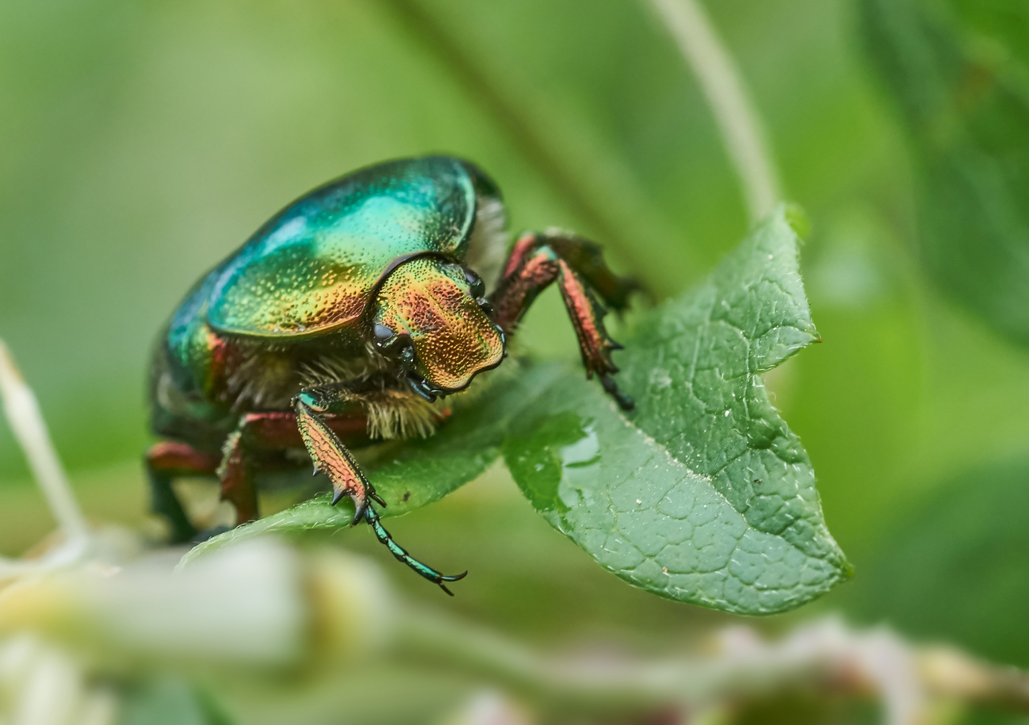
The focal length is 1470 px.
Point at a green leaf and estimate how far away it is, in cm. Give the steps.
Location: (653, 459)
Edges: (189, 556), (786, 428)
Size in the image = √((786 − 189)² + (556 − 428)²) = 611 px
True size ≈ 1.5 cm
Distance from the camera = focal length × true size ÷ size in the image = 1470 × 1.5 ÷ 611 = 3.6 cm
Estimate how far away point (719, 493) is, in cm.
3.5
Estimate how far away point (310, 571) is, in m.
0.027
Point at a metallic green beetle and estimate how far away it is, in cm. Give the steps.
Location: (356, 333)
Edges: (146, 456), (570, 235)
Size in the image = √((570 − 146)² + (456 − 235)²) = 478 px
True size ≈ 1.4 cm
Distance from the camera = focal length × true size ÷ size in the image = 1470 × 1.4 ÷ 478 = 4.3 cm
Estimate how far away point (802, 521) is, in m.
0.034
